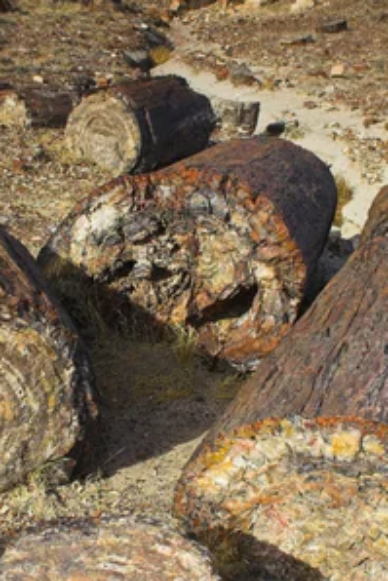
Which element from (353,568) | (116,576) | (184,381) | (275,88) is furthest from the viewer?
(275,88)

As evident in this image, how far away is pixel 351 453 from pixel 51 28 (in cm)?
1534

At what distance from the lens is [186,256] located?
571cm

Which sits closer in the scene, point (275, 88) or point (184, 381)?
point (184, 381)

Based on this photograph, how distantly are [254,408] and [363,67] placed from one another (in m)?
12.1

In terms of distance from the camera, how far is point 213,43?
17972mm

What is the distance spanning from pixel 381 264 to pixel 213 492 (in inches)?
67.5

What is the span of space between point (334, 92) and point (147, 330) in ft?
28.1

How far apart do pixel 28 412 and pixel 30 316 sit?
473 mm

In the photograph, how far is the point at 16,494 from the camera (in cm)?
431

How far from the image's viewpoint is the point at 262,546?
3.77 metres

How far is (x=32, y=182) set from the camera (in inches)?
357

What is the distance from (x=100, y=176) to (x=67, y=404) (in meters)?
5.37

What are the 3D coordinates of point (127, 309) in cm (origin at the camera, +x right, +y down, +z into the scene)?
(-43, 12, 585)

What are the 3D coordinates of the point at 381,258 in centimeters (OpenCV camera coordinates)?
(101, -17, 482)

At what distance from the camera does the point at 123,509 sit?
4.32 metres

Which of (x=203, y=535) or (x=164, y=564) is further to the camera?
(x=203, y=535)

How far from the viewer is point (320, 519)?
3596 millimetres

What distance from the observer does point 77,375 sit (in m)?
4.26

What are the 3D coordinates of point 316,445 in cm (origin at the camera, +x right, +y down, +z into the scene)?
(48, 60, 343)

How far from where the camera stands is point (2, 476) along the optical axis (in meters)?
4.28

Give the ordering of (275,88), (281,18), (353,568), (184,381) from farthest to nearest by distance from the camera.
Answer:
(281,18) > (275,88) > (184,381) > (353,568)
